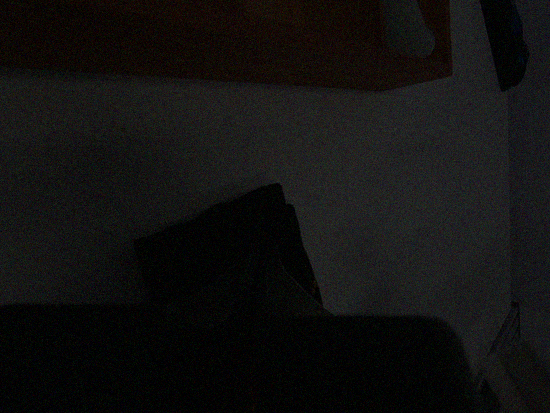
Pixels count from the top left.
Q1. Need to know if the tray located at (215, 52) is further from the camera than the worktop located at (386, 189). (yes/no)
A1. No.

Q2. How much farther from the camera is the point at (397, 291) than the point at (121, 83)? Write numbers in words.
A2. Sixteen centimetres.

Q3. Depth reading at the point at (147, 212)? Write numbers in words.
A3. Thirteen centimetres.

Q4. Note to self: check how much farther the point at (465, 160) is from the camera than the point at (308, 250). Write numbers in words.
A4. Nineteen centimetres.

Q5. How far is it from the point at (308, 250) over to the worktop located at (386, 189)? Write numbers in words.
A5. Ten centimetres.

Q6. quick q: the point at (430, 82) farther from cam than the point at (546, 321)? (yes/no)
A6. No.

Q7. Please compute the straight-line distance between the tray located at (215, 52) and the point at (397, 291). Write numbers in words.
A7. Twenty-four centimetres.

